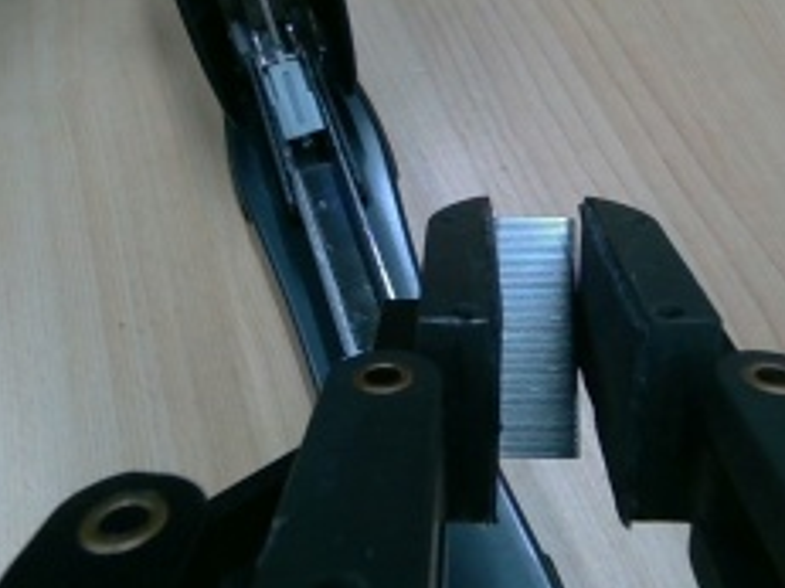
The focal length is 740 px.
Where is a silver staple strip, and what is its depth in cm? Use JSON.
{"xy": [542, 334], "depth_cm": 9.7}
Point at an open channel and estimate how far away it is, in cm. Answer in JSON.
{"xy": [290, 130], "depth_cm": 21.8}
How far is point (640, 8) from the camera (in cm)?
30.4
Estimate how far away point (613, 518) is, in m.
0.21
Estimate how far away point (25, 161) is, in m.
0.26
